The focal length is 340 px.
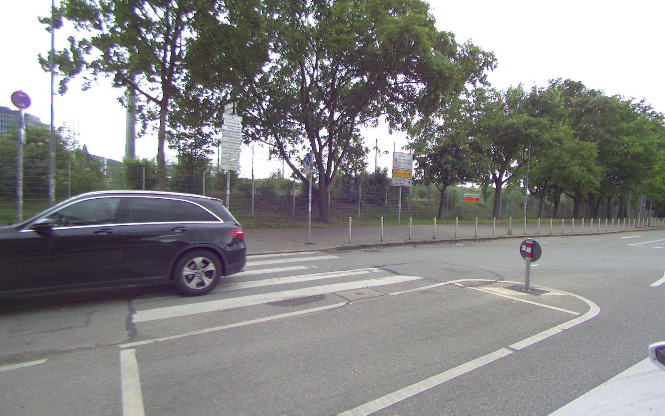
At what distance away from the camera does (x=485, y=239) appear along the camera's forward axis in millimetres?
15362

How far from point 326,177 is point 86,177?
11152 mm

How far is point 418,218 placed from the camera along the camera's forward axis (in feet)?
76.6

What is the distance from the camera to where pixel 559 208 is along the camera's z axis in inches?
1975

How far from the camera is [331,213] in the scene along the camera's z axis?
2157cm

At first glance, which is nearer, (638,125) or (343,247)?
(343,247)

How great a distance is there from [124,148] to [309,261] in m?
17.5

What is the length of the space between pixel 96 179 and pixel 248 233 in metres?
11.3

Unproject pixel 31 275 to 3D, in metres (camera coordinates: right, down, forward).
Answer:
(-3.90, 0.80, 4.38)

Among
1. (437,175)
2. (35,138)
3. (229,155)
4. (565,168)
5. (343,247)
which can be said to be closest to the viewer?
(229,155)

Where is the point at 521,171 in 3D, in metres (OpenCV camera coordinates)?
(19.52, -3.97, 35.79)

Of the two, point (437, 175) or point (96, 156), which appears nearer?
point (96, 156)

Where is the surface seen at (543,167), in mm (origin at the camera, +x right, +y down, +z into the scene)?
(21218, -4141, 34659)

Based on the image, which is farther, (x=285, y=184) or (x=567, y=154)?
(x=567, y=154)

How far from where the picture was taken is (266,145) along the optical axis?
22.5m

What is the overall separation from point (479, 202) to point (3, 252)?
3963 cm

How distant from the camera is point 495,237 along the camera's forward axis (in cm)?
1611

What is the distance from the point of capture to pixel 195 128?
52.4ft

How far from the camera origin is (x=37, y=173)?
14.1m

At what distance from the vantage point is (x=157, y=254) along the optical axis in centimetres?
530

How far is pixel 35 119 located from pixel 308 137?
1270cm

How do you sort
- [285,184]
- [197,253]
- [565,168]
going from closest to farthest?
[197,253], [285,184], [565,168]

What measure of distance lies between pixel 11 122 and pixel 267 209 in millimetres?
12244
